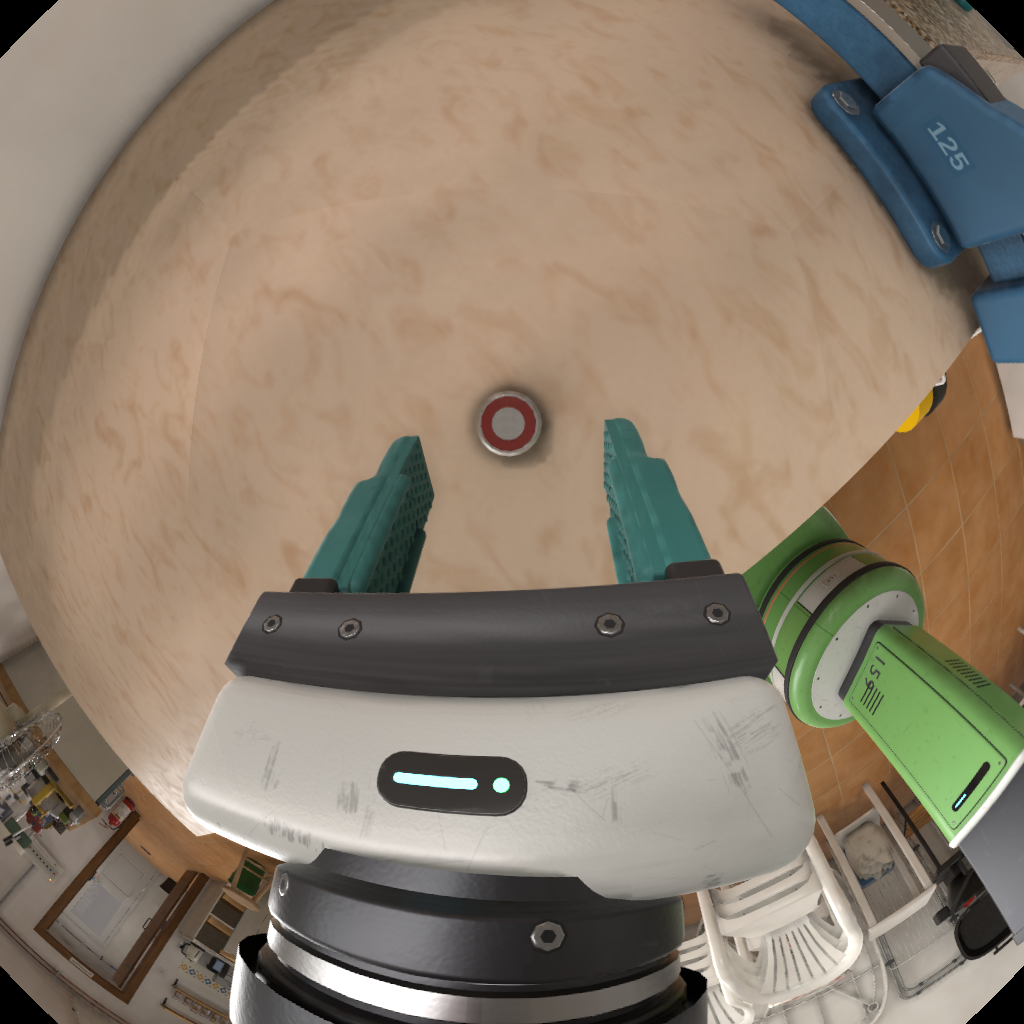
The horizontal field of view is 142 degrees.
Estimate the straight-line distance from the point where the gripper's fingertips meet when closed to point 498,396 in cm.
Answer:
5.4

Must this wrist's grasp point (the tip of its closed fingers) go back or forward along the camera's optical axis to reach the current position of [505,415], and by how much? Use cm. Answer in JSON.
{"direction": "forward", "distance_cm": 4.2}

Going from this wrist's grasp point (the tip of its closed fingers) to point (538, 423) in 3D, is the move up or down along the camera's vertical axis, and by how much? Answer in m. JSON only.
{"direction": "up", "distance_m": 0.023}

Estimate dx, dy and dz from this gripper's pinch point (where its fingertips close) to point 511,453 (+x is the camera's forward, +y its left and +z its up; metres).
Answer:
(0.046, 0.001, 0.009)

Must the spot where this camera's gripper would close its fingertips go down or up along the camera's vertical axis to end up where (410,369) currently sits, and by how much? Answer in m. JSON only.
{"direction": "up", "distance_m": 0.055}

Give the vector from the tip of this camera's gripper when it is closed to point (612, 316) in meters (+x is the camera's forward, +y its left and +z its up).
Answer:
(0.035, -0.050, 0.079)

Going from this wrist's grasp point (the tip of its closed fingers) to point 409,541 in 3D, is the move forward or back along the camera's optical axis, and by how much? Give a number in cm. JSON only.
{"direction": "back", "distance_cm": 2.3}

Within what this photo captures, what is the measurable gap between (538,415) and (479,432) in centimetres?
3.0

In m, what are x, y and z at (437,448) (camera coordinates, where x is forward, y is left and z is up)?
(0.211, 0.039, 0.033)

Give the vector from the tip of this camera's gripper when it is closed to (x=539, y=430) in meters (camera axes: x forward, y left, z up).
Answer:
(0.043, -0.013, 0.020)

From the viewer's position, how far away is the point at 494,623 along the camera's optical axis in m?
0.064

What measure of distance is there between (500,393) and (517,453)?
3.0 cm

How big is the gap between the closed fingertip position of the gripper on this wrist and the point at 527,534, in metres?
0.073

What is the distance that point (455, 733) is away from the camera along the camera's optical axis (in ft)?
0.159

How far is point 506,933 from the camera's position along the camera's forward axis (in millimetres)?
24

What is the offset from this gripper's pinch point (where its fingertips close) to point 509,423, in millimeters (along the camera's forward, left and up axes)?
(43, 2, 23)

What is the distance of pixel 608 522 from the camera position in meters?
0.132

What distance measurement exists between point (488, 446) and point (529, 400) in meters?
0.030

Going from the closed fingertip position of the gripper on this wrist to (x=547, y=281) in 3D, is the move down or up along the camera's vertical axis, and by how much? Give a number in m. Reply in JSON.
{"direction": "up", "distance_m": 0.097}

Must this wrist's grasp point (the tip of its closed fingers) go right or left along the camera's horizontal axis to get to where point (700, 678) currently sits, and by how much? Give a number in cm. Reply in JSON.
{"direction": "right", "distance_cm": 2.6}
